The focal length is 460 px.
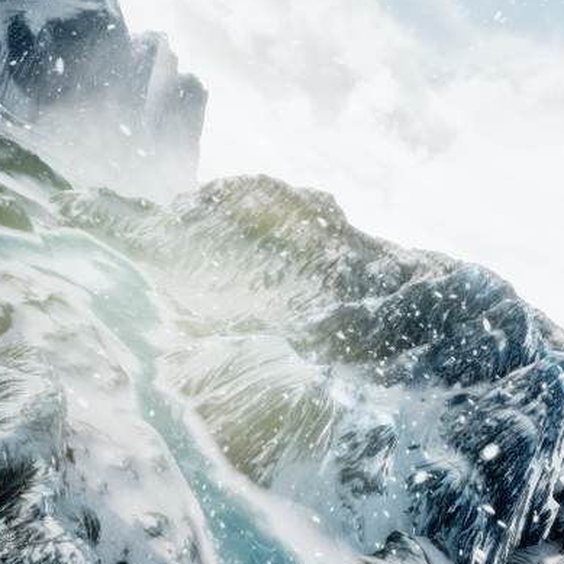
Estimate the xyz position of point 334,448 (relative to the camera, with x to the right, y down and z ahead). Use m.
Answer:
(0.76, 2.52, 7.67)

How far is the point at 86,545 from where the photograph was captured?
2.36 metres

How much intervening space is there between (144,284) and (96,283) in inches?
72.0

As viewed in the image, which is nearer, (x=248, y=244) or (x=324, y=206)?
(x=248, y=244)

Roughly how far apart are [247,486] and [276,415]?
0.95 m

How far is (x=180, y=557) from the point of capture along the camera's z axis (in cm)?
412

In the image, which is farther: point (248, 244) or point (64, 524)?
point (248, 244)

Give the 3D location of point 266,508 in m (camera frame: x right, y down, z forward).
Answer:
(-0.24, 2.76, 6.17)

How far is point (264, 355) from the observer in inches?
316

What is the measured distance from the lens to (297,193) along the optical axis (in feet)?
55.4

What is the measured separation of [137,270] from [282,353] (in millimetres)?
6166

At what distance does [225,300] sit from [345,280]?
3.95 m

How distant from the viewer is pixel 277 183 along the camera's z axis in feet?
55.3

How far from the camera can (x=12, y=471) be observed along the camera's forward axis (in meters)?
2.50

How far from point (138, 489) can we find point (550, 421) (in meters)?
9.01

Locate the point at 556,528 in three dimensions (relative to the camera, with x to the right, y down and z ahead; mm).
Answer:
(4785, 4276, 9386)

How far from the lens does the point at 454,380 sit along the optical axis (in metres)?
11.3

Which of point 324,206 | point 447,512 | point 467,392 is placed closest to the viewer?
point 447,512

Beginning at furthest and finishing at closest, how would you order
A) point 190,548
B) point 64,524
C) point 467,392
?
point 467,392 → point 190,548 → point 64,524

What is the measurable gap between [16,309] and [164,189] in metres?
40.3

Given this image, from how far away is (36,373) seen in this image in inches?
127

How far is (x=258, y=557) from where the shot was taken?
18.4ft

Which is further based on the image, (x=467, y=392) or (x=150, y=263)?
(x=150, y=263)
